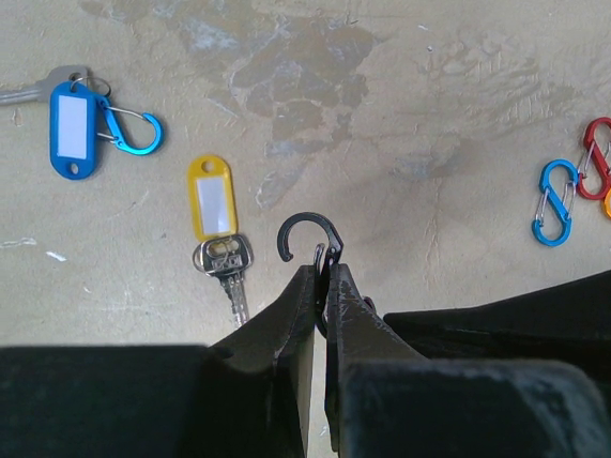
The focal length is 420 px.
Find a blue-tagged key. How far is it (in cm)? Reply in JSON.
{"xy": [72, 100], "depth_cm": 20.2}
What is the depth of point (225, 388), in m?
0.039
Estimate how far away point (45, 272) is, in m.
0.209
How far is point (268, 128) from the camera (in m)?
0.228
